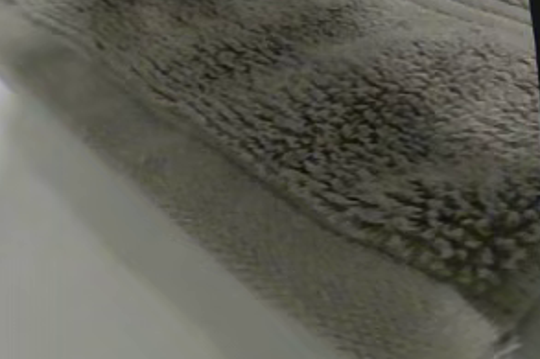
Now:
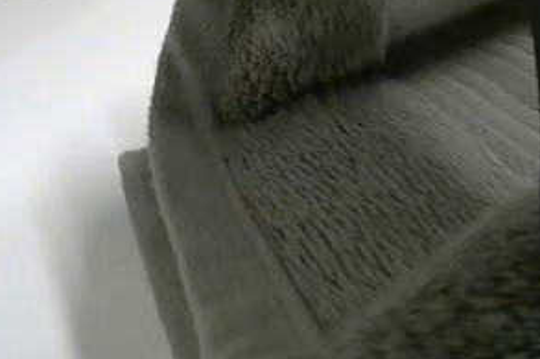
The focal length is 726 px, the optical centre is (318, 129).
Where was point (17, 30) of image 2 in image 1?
out of view
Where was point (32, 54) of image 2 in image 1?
out of view
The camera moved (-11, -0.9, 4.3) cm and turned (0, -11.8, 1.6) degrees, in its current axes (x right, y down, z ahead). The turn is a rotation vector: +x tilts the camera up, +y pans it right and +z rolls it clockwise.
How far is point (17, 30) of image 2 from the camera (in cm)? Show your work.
Same point in image 1: out of view, so can't triangulate
Estimated depth: about 42.0 cm
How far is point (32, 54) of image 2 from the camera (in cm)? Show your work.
Same point in image 1: out of view, so can't triangulate
Estimated depth: about 37.8 cm
